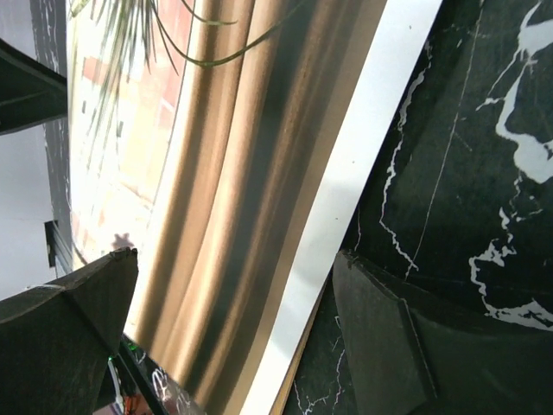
1. How far apart are the point at x=522, y=252 and the point at x=136, y=203 in real space, point to point, in mm? No need to be exact. Just the number.
237
2. Depth estimate for the point at x=225, y=277, please. Report lengths in mm. No need to be exact. Just the number.
208
3. If you measured from the camera, would the point at x=382, y=194 or the point at x=522, y=252 be closer?
point at x=522, y=252
4. Can you tell if the point at x=136, y=203 is closer to the camera than the point at x=541, y=239?
no
5. Is the point at x=24, y=280 at less than 900 mm from the camera?
yes
6. What distance separates the point at x=277, y=213 from the camera, in mm? No need to be exact. Just the number.
172
